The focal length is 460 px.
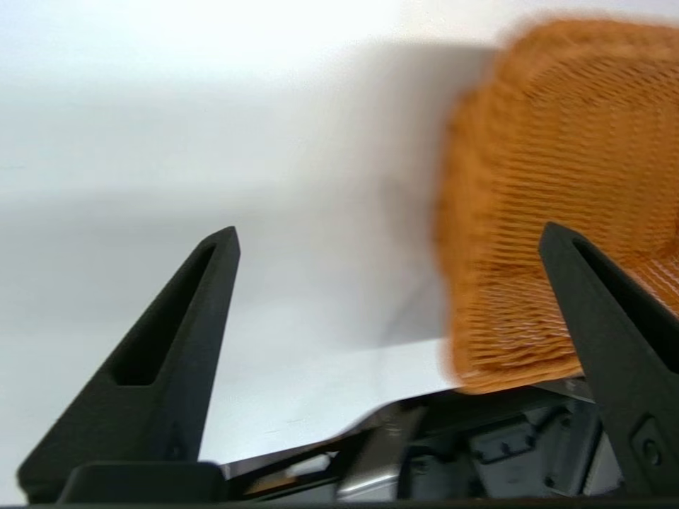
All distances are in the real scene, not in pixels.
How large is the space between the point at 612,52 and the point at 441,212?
0.434 feet

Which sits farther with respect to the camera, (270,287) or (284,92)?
(270,287)

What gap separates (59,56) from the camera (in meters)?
0.217

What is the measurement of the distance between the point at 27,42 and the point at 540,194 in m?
0.304

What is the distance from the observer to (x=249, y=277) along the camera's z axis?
0.936 feet

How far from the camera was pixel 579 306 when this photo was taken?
106 millimetres

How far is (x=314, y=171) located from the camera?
0.892 ft

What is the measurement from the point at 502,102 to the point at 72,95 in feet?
0.654

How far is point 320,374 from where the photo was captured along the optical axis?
1.079ft

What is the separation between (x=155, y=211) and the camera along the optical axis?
0.255 m

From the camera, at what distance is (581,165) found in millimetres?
313

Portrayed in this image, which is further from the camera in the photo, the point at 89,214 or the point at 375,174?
the point at 375,174

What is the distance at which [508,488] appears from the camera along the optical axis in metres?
0.465

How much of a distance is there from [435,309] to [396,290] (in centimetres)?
3.9

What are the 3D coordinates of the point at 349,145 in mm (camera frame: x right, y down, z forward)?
(6, -65, 272)

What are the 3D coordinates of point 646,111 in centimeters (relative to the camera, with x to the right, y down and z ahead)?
(21.6, -10.1, 31.0)

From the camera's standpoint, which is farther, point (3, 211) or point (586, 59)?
point (3, 211)

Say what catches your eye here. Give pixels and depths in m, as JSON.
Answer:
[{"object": "basket", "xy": [616, 191], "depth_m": 0.331}]
